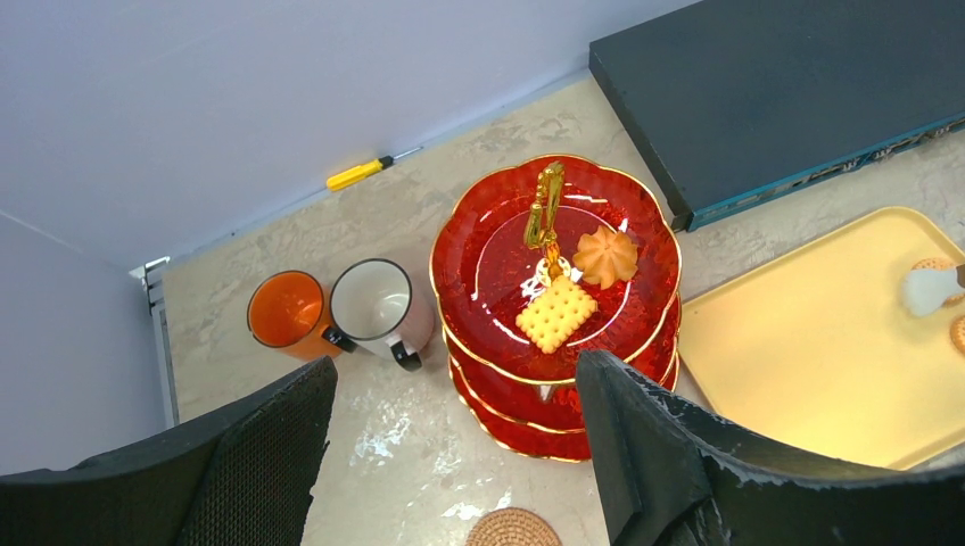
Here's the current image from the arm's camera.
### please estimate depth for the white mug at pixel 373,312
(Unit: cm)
about 54 cm

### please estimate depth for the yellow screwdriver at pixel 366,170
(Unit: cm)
about 68 cm

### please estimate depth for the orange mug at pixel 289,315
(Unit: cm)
about 57 cm

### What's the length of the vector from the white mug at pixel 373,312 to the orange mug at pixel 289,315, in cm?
about 11 cm

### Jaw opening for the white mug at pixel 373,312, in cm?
about 11 cm

